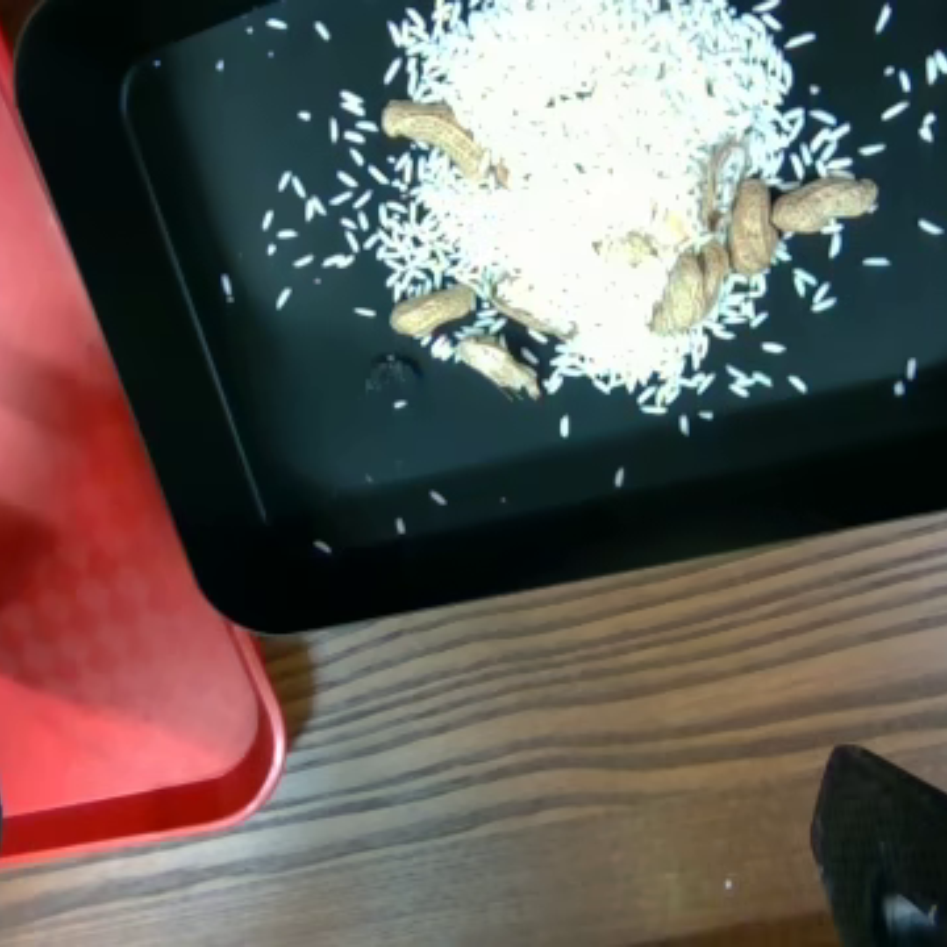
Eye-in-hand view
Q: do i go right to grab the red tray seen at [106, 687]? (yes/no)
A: No
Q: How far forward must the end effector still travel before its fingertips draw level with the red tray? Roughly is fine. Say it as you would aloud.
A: Nineteen centimetres
